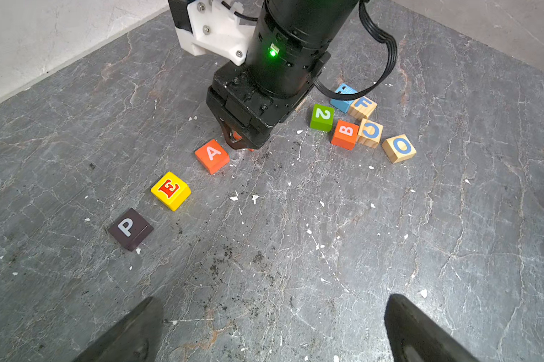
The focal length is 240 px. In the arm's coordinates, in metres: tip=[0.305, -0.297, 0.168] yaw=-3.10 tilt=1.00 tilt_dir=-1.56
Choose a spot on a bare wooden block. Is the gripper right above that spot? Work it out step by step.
Bare wooden block: at (399, 149)
Spot straight below the gripper: (267, 320)
Offset right in the image ≈ 0.171 m
Offset up in the image ≈ 0.182 m
Image right, in the arm's axes = (cos(yaw), sin(yaw)) = (cos(-3.10), sin(-3.10)) = (-0.999, -0.042)
Image up, in the arm's axes = (-sin(yaw), cos(yaw)) = (0.042, -0.999)
Move = offset right * image right + offset up * image up = 0.171 * (-0.999, -0.042) + 0.182 * (0.042, -0.999) = (-0.163, -0.189) m
New position = tip + move = (0.305, -0.297) + (-0.163, -0.189) = (0.142, -0.486) m
Length of the move = sqrt((-0.163)^2 + (-0.189)^2) = 0.250 m
Lined up (within 0.02 m)? 0.250 >= 0.02, so no
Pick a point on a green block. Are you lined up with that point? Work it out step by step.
Green block: at (323, 112)
Spot straight below the gripper: (267, 320)
Offset right in the image ≈ 0.075 m
Offset up in the image ≈ 0.235 m
Image right, in the arm's axes = (cos(yaw), sin(yaw)) = (cos(-3.10), sin(-3.10)) = (-0.999, -0.042)
Image up, in the arm's axes = (-sin(yaw), cos(yaw)) = (0.042, -0.999)
Move = offset right * image right + offset up * image up = 0.075 * (-0.999, -0.042) + 0.235 * (0.042, -0.999) = (-0.065, -0.238) m
New position = tip + move = (0.305, -0.297) + (-0.065, -0.238) = (0.240, -0.535) m
Length of the move = sqrt((-0.065)^2 + (-0.238)^2) = 0.247 m
Lined up (within 0.02 m)? 0.247 >= 0.02, so no
